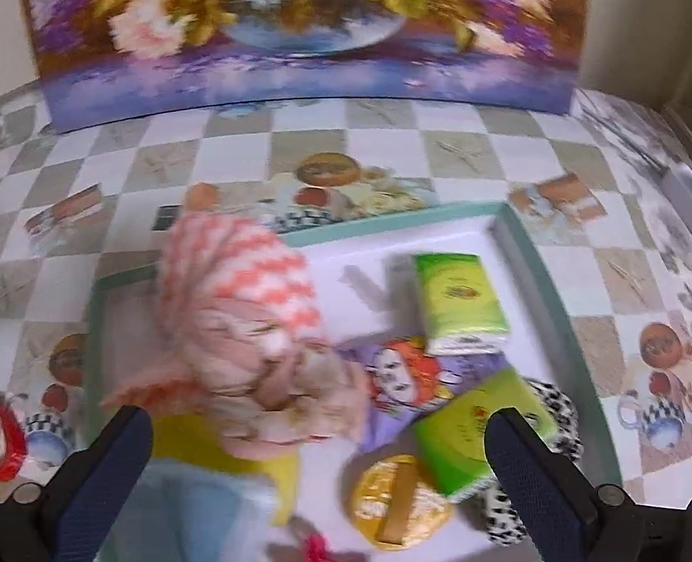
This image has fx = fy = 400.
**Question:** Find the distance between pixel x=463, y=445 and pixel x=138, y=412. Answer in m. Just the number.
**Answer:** 0.149

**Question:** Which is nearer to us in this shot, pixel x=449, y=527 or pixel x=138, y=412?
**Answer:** pixel x=138, y=412

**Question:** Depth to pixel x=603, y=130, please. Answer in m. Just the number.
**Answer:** 0.369

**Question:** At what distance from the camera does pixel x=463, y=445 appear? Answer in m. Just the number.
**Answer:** 0.178

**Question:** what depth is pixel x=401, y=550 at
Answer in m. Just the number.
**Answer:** 0.183

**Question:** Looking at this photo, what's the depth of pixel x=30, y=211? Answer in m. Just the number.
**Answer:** 0.304

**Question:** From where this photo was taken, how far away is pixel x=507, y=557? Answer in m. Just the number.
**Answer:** 0.178

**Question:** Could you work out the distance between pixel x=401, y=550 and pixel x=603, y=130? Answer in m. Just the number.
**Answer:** 0.458

